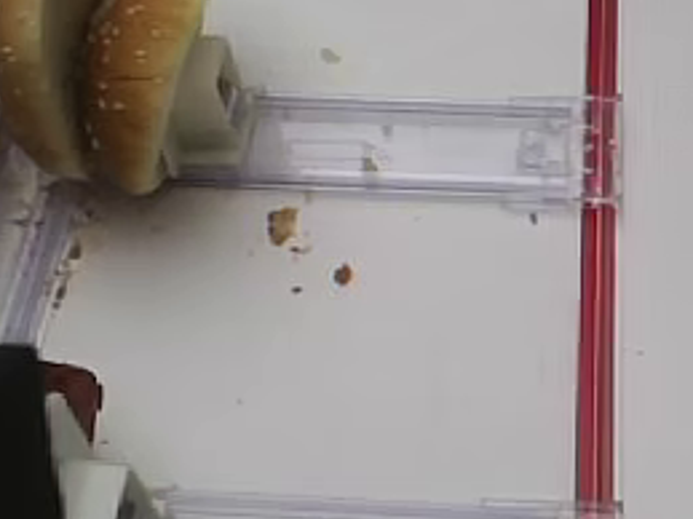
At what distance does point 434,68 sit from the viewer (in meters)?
0.424

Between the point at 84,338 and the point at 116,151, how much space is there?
62mm

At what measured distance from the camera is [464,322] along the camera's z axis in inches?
14.85

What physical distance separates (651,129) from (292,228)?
0.380 ft

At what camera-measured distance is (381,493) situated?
0.355 metres

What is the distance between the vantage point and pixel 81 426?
333 millimetres

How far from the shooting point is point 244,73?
1.413 feet

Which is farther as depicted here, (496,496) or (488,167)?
(488,167)

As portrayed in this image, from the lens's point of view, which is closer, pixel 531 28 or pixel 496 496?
pixel 496 496

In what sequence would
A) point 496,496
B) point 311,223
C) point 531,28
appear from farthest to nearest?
point 531,28, point 311,223, point 496,496

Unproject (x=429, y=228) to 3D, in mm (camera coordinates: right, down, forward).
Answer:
(25, -9, 394)

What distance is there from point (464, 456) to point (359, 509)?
3.0cm

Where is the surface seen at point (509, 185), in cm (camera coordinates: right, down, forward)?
(5.0, -2.2, 39.8)

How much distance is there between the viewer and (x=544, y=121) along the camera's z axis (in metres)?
0.408

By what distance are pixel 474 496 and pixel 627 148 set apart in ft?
0.392

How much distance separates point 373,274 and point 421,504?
0.070m

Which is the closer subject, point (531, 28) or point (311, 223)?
point (311, 223)

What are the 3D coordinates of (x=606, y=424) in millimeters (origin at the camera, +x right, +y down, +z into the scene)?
(70, 45, 357)

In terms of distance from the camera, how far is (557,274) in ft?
1.250

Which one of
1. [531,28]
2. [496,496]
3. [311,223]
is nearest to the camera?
[496,496]

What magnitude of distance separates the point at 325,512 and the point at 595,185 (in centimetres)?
12.5

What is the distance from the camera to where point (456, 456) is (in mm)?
358

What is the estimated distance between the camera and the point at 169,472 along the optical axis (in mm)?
365
